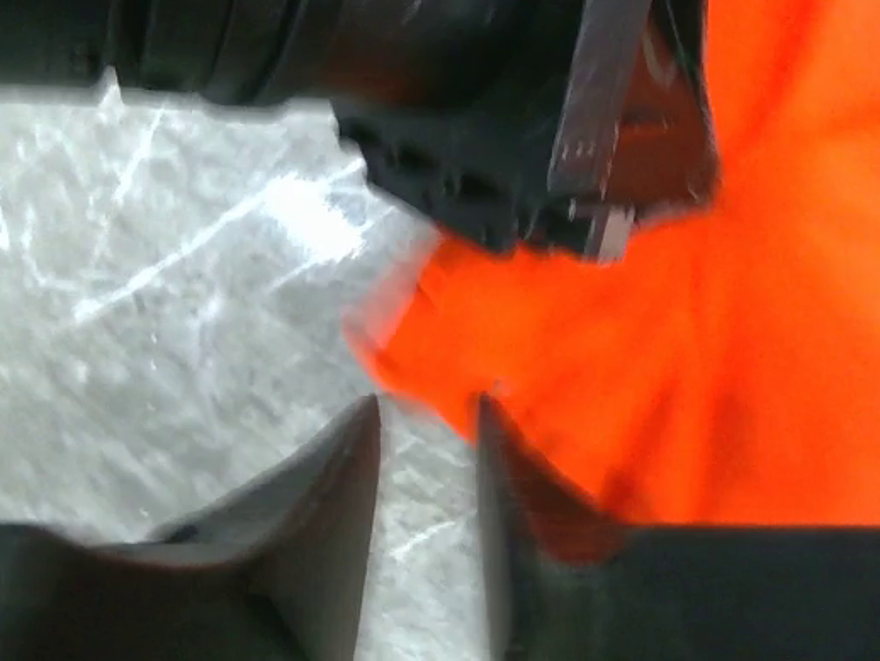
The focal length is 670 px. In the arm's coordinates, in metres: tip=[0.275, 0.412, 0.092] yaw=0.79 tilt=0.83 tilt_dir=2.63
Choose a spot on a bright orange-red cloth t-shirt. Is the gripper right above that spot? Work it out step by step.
Bright orange-red cloth t-shirt: pixel (770, 367)
Where the gripper would land: (489, 376)
Gap right in the image ≈ 0.079 m
Gap up in the image ≈ 0.006 m
Image right, in the arm's axes = (cos(yaw), sin(yaw)) = (cos(0.79), sin(0.79)) = (0.704, 0.710)
Image up, in the arm's axes = (-sin(yaw), cos(yaw)) = (-0.710, 0.704)
Move = gap right × image right + gap up × image up = 0.079 × (0.704, 0.710) + 0.006 × (-0.710, 0.704) = (0.051, 0.060) m
New position = tip + move = (0.275, 0.412) + (0.051, 0.060) = (0.326, 0.472) m
Length of the move = √(0.051² + 0.060²) = 0.079 m
Lined up (within 0.02 m)? 0.079 ≥ 0.02, so no
